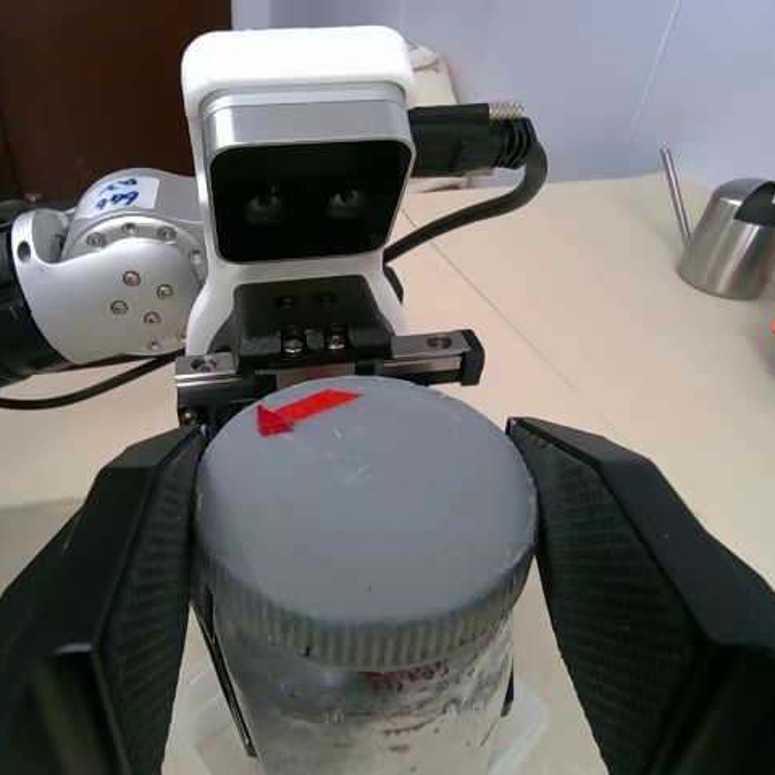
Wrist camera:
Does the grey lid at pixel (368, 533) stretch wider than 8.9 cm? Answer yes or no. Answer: no
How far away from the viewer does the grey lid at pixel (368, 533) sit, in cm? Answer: The grey lid at pixel (368, 533) is at a depth of 8.1 cm.
